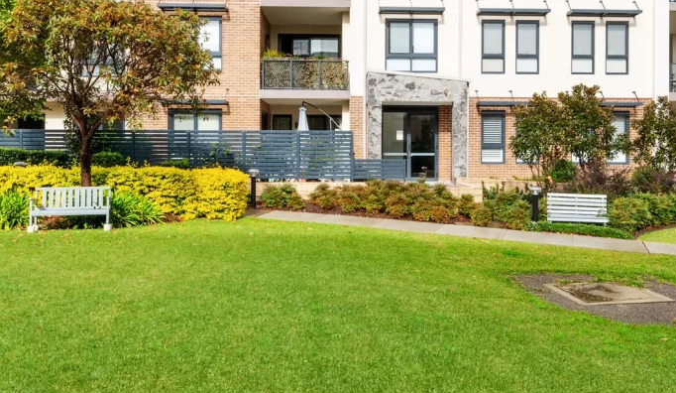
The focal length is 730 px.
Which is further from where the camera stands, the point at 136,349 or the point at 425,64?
the point at 425,64

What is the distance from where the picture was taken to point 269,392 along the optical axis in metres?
5.07

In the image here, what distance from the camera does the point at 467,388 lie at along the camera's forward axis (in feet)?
16.9

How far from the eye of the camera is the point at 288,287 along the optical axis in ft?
28.0

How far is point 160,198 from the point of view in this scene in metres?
16.1

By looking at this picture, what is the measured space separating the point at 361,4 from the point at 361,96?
3164 millimetres

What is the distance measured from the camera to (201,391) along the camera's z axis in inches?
200

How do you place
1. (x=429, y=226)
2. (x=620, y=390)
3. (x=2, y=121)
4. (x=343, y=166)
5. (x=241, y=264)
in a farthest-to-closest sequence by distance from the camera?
1. (x=343, y=166)
2. (x=2, y=121)
3. (x=429, y=226)
4. (x=241, y=264)
5. (x=620, y=390)

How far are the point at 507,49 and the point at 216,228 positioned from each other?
46.9 ft

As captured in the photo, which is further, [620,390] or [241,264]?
[241,264]

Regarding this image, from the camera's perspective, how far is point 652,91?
24.7 meters

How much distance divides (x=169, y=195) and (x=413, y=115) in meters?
11.3

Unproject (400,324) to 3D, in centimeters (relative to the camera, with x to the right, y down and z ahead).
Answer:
(60, 119, 686)

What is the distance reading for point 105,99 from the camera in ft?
51.7

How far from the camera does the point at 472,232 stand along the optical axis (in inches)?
571

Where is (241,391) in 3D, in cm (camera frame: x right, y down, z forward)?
(-66, 133, 510)

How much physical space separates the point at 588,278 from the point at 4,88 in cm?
1247

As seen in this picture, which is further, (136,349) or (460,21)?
(460,21)

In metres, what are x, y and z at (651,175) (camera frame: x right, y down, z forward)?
(7.96, -0.54, 18.06)

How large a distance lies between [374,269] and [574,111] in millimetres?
9897

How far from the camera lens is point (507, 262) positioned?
10.9 m

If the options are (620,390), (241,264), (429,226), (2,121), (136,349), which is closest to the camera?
(620,390)

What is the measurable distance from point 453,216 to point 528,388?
11.4m
